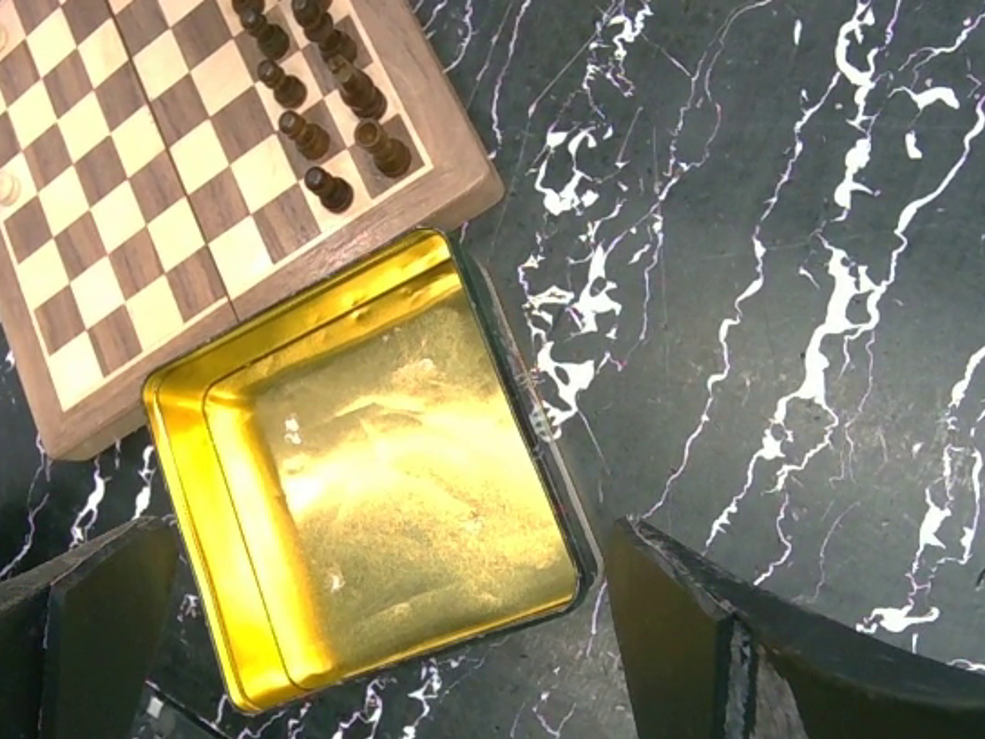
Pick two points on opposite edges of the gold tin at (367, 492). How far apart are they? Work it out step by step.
True span ≈ 17.8 cm
Endpoints: (302, 294), (421, 653)
Span in pixels = √((421 − 302)² + (653 − 294)²) = 378 px
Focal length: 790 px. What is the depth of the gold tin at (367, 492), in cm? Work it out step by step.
Distance from the camera = focal length × true span ÷ span in pixels = 790 × 17.8 ÷ 378 = 37.2 cm
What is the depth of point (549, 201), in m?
0.366
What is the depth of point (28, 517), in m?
0.472
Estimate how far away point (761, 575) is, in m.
0.325
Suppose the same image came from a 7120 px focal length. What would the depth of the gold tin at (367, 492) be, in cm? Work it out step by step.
Distance from the camera = focal length × true span ÷ span in pixels = 7120 × 17.8 ÷ 378 = 335.3 cm
